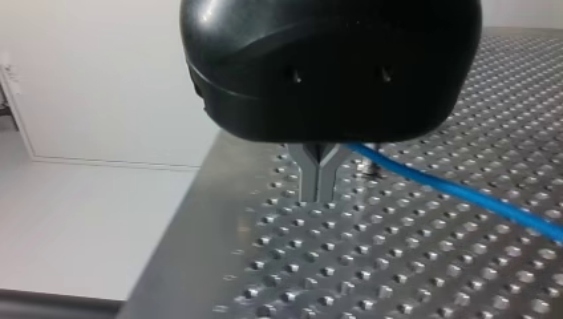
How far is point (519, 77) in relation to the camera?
489 mm

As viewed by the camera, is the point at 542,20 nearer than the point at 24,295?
No

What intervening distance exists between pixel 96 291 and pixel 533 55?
1.065m

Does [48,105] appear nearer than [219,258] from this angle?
No

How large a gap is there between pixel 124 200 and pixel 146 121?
280 mm

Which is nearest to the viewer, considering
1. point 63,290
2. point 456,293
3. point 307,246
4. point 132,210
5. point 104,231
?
point 456,293

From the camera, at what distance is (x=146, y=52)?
1.270 m

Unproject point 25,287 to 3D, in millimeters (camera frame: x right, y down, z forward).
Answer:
(-670, 298, 1040)

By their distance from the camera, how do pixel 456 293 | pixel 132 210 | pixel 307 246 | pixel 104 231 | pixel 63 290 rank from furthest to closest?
pixel 132 210, pixel 104 231, pixel 63 290, pixel 307 246, pixel 456 293

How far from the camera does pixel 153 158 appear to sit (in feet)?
4.880

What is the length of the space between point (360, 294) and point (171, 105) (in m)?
1.257

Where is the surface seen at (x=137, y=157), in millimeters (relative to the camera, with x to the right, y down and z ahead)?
(-548, -54, 1491)

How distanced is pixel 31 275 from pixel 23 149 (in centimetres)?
72.9

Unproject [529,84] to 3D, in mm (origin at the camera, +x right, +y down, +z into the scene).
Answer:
(282, -102, 470)

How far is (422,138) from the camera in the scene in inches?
14.05

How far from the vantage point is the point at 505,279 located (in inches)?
8.83

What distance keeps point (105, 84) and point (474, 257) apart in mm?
1356

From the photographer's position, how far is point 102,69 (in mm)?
1314

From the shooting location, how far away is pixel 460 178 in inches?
12.09

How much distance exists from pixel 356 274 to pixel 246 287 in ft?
0.203

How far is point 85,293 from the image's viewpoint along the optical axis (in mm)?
1032

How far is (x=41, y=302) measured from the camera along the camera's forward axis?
9.45 inches

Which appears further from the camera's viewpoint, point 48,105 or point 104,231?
point 48,105
